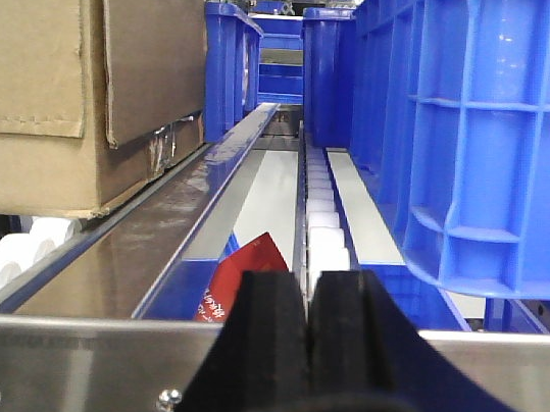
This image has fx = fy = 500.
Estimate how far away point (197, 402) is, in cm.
7.0
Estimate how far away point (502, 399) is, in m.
0.176
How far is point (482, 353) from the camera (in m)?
0.178
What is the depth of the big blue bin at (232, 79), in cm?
73.0
